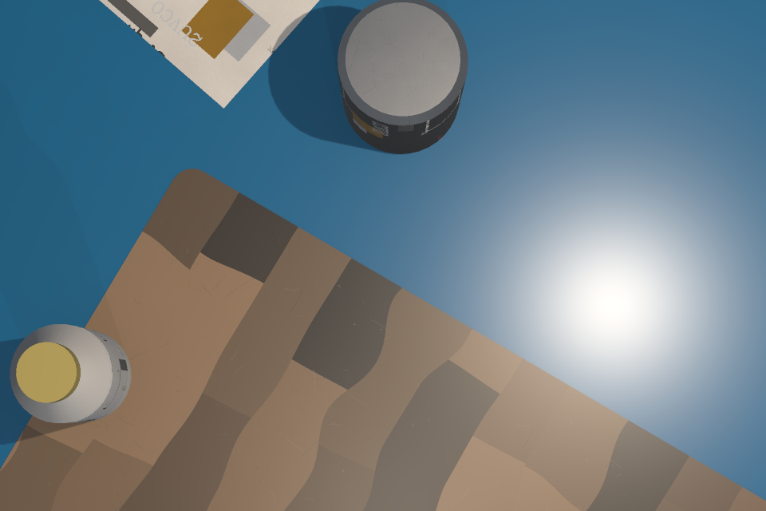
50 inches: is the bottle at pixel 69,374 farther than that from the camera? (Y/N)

N

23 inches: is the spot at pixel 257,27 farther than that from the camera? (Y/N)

Y

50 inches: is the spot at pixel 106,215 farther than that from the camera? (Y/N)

N

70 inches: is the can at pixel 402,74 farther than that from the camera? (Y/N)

N

